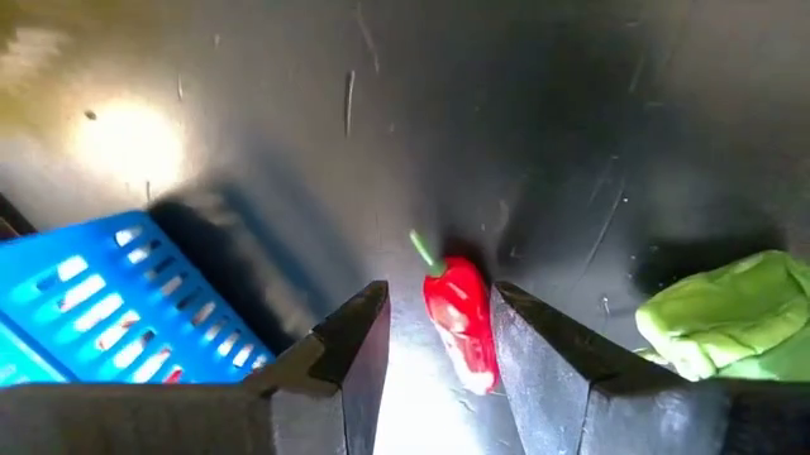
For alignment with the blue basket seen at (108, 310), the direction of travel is left.
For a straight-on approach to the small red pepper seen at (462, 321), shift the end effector 4 millimetres to the right and 4 millimetres down.
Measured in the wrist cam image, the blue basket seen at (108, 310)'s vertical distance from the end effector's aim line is 9 millimetres down.
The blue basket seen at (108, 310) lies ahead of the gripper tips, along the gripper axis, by 9 millimetres.
